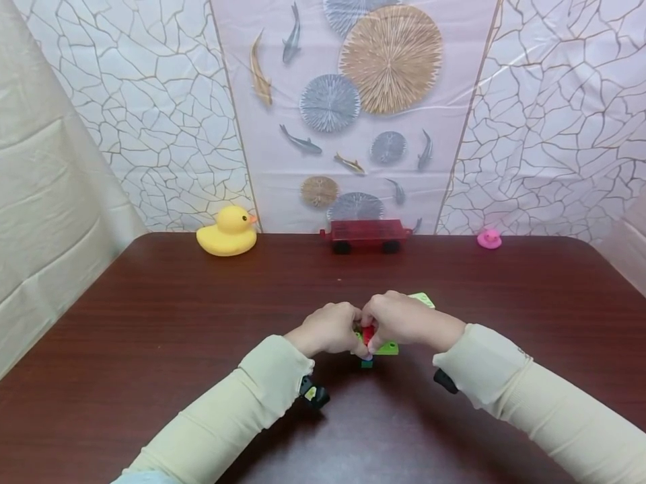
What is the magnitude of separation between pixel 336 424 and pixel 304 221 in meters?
0.441

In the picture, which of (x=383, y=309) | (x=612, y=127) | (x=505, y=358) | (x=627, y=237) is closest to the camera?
(x=505, y=358)

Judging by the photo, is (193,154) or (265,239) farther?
(265,239)

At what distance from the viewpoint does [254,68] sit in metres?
0.508

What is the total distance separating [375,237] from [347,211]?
8.6 cm

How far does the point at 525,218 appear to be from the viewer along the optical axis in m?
0.679

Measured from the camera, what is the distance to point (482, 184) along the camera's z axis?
627 millimetres

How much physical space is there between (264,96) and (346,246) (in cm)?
33.9

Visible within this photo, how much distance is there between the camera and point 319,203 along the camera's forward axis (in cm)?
68.3

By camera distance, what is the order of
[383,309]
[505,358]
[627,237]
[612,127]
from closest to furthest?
[505,358]
[383,309]
[612,127]
[627,237]

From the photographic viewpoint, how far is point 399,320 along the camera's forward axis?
35.1 centimetres

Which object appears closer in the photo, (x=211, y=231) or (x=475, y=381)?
(x=475, y=381)

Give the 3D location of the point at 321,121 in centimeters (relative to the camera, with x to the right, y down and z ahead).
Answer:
(-0.3, -22.9, 55.5)

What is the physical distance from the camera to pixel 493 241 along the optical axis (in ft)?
2.161

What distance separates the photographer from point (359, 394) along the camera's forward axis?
431mm

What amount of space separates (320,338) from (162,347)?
0.936 ft

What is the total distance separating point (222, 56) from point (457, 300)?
1.909ft

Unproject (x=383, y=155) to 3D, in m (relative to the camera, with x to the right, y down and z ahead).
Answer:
(0.111, -0.177, 0.594)

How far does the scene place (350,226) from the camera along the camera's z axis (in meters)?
0.699

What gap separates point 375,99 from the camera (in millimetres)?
522

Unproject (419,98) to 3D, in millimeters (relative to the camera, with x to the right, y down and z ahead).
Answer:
(155, -256, 518)

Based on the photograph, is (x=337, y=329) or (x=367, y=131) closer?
(x=337, y=329)

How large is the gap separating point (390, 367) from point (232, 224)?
0.416 meters
